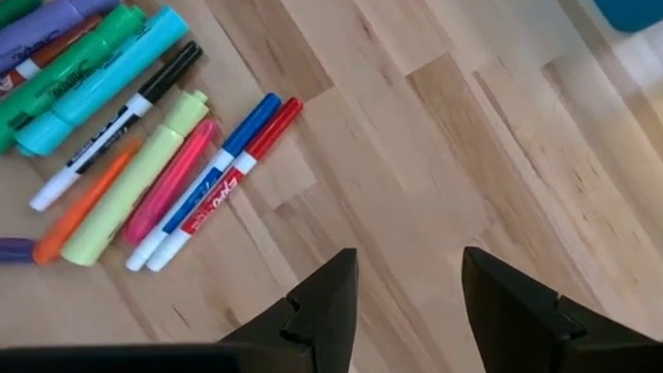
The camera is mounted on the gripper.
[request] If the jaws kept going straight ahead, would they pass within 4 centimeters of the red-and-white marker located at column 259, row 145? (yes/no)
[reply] no
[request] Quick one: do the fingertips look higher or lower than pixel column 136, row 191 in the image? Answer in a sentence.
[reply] In the image, the fingertips appear lower than pixel column 136, row 191.
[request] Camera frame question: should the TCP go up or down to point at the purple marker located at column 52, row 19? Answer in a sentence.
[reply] Go up.
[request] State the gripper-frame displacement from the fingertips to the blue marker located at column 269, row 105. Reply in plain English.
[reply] To get to the blue marker located at column 269, row 105: 7.9 centimeters to the left, 2.7 centimeters up and 15.2 centimeters forward.
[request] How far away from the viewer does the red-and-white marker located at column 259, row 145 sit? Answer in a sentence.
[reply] It's roughly 24.0 centimeters from the lens.
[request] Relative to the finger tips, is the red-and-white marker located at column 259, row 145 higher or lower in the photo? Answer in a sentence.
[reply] In the photo, the red-and-white marker located at column 259, row 145 appears higher than the finger tips.
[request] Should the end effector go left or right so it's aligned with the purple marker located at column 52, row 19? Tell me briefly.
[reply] Confirmed: left.
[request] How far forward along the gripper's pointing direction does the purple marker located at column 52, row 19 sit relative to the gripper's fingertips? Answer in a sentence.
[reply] That'd be 15.7 centimeters.
